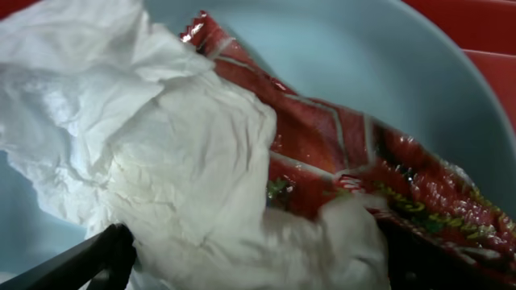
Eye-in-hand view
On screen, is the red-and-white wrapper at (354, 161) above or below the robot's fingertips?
Above.
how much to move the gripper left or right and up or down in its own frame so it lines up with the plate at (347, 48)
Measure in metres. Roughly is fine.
0.03 meters to the right / 0.06 meters up.
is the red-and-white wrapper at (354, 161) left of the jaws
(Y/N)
N.
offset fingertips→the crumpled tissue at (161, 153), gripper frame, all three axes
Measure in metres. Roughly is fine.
0.03 meters to the left / 0.03 meters up / 0.01 meters forward.
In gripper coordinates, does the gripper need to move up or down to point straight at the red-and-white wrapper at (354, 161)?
Up.
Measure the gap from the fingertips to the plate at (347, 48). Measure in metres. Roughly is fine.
0.08 meters.
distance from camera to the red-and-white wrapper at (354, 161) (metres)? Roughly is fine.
0.09 meters.
